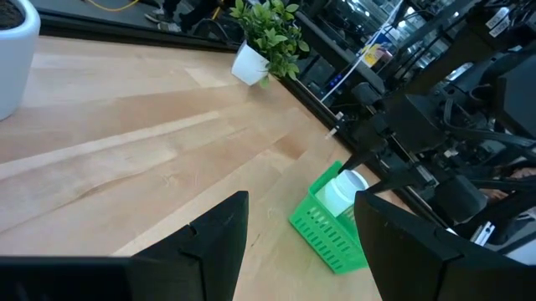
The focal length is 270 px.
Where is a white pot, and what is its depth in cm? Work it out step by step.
Position in the image: (249, 70)
Edges: (236, 56), (264, 76)
Apparent size = sqrt((264 - 236)^2 + (76 - 56)^2) = 34 px
Actual size: about 6.9 cm
Distance = focal length * actual size / apparent size = 270 * 6.9 / 34 = 54.8 cm
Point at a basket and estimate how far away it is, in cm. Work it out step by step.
Position in the image: (328, 232)
Edges: (313, 183), (336, 273)
Apparent size = sqrt((336 - 313)^2 + (273 - 183)^2) = 93 px
Actual size: about 11.1 cm
Distance = focal length * actual size / apparent size = 270 * 11.1 / 93 = 32.2 cm
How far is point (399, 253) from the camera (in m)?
0.07
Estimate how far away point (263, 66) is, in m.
0.54
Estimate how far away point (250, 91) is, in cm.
57.0
